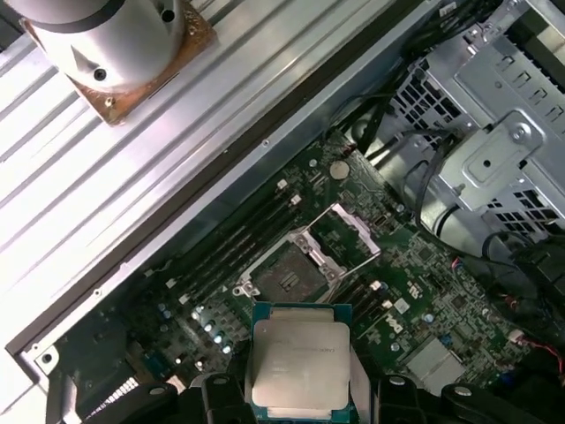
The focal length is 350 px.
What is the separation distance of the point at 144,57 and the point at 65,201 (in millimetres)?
181

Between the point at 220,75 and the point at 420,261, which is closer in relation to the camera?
the point at 420,261

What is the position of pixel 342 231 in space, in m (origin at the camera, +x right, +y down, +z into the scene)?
(0.064, 0.017, 0.360)

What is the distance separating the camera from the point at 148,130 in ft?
1.28

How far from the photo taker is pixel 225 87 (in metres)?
0.39

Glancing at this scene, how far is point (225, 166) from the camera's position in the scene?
0.21m

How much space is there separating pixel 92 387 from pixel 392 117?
1.226 feet

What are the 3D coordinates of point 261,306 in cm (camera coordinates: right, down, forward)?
(-0.9, 4.0, 15.7)

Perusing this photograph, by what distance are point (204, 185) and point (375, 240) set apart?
0.686 feet

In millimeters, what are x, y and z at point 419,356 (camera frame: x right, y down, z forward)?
(137, 138, 342)

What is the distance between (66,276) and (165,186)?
14.9 centimetres

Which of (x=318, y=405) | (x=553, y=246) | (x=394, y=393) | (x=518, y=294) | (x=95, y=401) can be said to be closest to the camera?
(x=394, y=393)

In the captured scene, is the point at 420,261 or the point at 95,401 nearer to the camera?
the point at 95,401

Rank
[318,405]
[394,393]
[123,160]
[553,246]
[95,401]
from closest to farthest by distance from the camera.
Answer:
[394,393] → [318,405] → [95,401] → [553,246] → [123,160]

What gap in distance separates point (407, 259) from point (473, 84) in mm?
171

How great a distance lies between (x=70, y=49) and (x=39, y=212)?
18.2 centimetres

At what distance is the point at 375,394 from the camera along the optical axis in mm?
107

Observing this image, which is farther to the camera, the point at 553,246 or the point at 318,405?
the point at 553,246

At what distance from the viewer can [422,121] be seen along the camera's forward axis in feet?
1.14

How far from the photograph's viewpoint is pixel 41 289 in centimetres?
38.5

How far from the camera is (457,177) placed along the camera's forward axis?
279 mm

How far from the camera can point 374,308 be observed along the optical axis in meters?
0.35

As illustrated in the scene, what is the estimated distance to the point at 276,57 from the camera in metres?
0.39
